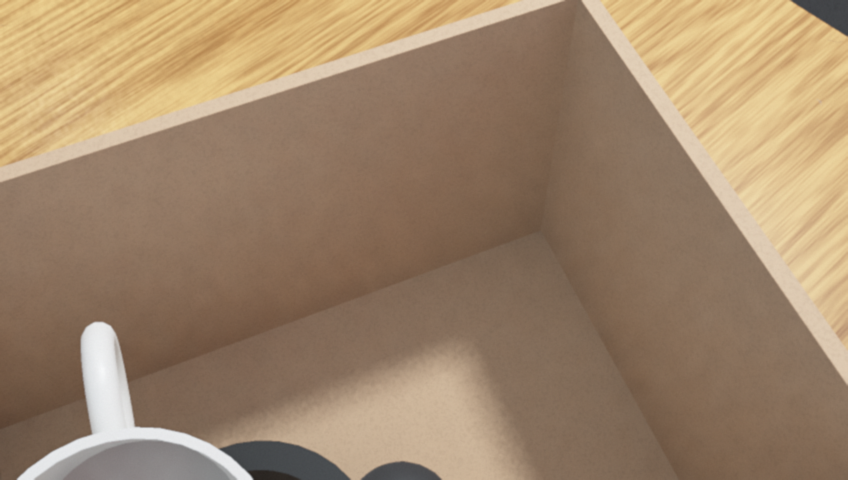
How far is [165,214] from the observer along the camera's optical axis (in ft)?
1.114

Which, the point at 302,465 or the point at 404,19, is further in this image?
the point at 404,19

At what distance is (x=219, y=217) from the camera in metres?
0.354

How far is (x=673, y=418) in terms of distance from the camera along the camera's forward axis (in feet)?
1.256

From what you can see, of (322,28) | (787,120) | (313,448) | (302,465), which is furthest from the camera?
(322,28)

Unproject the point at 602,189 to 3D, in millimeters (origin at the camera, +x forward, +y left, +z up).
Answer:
(370, -74, 21)

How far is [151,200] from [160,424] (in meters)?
0.141

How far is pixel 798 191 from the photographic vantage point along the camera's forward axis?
1.584 feet

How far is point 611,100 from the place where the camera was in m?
0.332

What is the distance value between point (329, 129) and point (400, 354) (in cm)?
14.4

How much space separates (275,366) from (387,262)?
0.246ft

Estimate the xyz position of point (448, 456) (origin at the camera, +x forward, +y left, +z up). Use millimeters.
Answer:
(411, -11, -100)

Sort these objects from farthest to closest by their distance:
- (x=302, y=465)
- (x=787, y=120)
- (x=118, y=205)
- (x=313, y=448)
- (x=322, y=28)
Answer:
(x=322, y=28) → (x=787, y=120) → (x=313, y=448) → (x=302, y=465) → (x=118, y=205)

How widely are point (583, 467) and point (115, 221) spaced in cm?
23.1

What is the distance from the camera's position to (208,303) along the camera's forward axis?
1.324 feet

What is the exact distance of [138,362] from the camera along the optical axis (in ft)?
1.387

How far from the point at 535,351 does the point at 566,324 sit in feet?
0.071

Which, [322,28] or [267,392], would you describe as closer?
[267,392]

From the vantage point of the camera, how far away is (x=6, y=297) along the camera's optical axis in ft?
1.127

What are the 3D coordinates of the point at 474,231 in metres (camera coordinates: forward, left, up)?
(0.444, -0.025, 0.004)

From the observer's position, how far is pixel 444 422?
419 mm

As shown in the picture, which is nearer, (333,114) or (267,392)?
(333,114)

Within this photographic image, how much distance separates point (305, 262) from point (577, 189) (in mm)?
128
